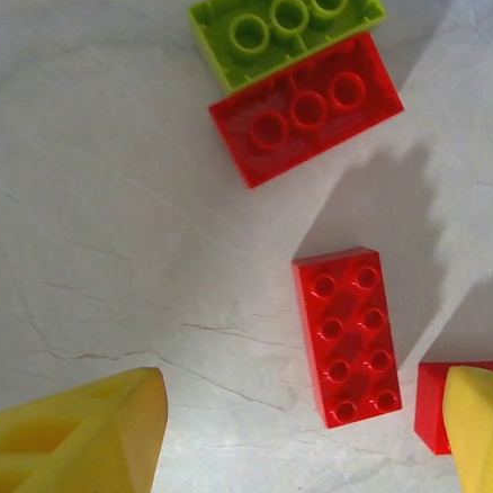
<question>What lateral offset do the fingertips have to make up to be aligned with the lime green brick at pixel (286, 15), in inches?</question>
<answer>Roughly 0.2in to the left.</answer>
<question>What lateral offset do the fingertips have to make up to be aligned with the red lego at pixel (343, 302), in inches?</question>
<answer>Roughly 0.6in to the right.</answer>
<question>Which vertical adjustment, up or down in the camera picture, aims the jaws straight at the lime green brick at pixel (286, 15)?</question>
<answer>Needs to go up.</answer>
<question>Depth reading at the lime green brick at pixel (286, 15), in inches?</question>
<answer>The camera is 6.2in from the lime green brick at pixel (286, 15).</answer>
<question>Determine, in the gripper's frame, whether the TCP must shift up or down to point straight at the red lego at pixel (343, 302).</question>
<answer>In the gripper frame, pointing straight at the red lego at pixel (343, 302) requires the gripper to move down.</answer>
